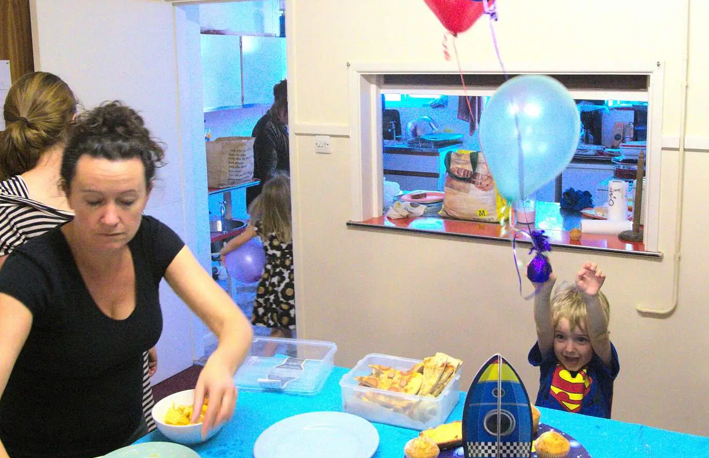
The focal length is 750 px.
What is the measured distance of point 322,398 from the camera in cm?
196

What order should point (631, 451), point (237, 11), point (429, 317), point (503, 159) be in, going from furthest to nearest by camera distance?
point (237, 11) > point (429, 317) > point (503, 159) > point (631, 451)

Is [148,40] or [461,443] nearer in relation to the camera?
[461,443]

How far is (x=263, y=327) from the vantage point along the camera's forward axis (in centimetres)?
481

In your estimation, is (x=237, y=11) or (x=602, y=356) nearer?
(x=602, y=356)

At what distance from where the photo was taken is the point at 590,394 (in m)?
2.22

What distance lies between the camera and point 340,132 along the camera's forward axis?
3.53 metres

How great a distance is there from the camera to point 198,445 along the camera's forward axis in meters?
1.74

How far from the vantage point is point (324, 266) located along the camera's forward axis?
12.2 ft

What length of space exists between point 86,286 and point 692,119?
228 centimetres

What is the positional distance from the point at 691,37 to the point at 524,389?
5.93 feet

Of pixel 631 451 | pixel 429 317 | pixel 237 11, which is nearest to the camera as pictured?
pixel 631 451

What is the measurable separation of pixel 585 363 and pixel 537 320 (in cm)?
19

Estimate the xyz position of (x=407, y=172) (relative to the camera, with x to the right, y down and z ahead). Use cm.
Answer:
(27, -29, 392)

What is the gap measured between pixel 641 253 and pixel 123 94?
245 centimetres

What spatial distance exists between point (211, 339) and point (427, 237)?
66.9 inches

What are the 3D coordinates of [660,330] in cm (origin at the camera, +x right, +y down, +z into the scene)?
(120, 40, 299)

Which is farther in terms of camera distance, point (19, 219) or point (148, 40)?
point (148, 40)

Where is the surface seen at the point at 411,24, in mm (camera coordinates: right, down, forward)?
(249, -897, 3287)

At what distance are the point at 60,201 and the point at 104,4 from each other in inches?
71.2

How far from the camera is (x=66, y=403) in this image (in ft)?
5.32

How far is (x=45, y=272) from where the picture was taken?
4.93ft

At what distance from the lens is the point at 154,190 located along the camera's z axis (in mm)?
3592
